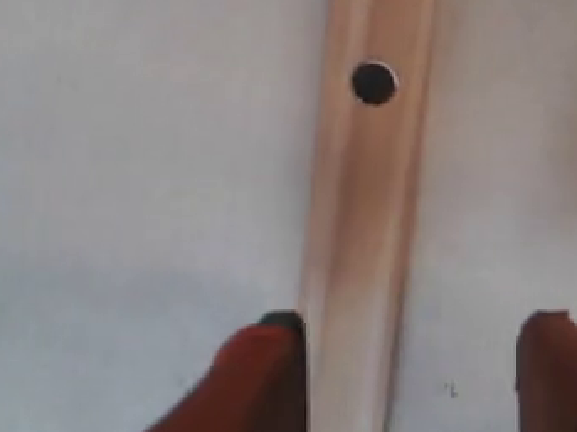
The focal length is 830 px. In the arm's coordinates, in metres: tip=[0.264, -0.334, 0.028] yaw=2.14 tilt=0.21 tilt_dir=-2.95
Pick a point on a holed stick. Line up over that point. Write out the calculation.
Holed stick: at (370, 190)
Spot straight below the gripper: (404, 295)
Offset right in the image ≈ -0.006 m
Offset up in the image ≈ 0.020 m
Image right, in the arm's axes = (cos(yaw), sin(yaw)) = (cos(2.14), sin(2.14)) = (-0.539, 0.842)
Image up, in the arm's axes = (-sin(yaw), cos(yaw)) = (-0.842, -0.539)
Move = offset right · image right + offset up · image up = -0.006 · (-0.539, 0.842) + 0.020 · (-0.842, -0.539) = (-0.014, -0.016) m
Target = tip + move = (0.264, -0.334) + (-0.014, -0.016) = (0.250, -0.350) m
Distance to move = √((-0.014)² + (-0.016)²) = 0.021 m
Already lined up (within 0.02 m)? 0.021 ≥ 0.02, so no
